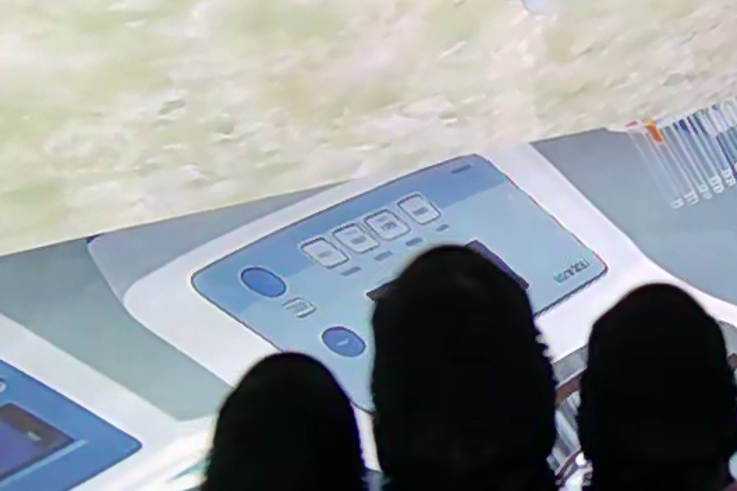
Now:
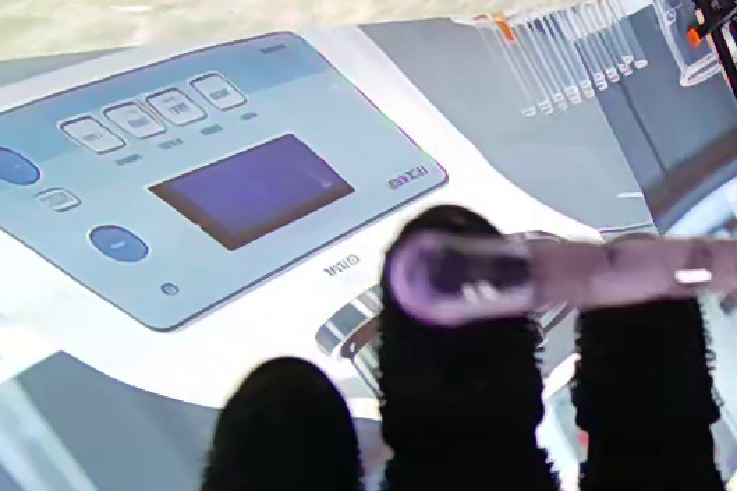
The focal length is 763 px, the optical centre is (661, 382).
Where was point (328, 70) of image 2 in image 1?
[505, 183]
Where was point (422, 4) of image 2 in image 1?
[584, 119]
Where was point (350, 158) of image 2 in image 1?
[523, 257]
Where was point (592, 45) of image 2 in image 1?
[733, 137]
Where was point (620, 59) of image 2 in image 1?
out of view
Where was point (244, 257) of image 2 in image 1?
hidden
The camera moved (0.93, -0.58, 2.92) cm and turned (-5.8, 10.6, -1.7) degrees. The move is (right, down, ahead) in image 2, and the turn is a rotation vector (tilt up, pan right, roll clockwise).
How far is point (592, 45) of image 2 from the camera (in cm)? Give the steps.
Match in image 1: (733, 137)
Lens distortion: small
Corrected for the turn = (733, 137) rotated by (5.8, -10.6, 1.7) degrees = (600, 49)
Shift in x = 600 - 592 = 8 px, too small to triangulate
Estimated depth ≈ 102.9 cm
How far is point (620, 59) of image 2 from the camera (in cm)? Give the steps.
Match in image 1: out of view, so can't triangulate
Estimated depth ≈ 108.1 cm
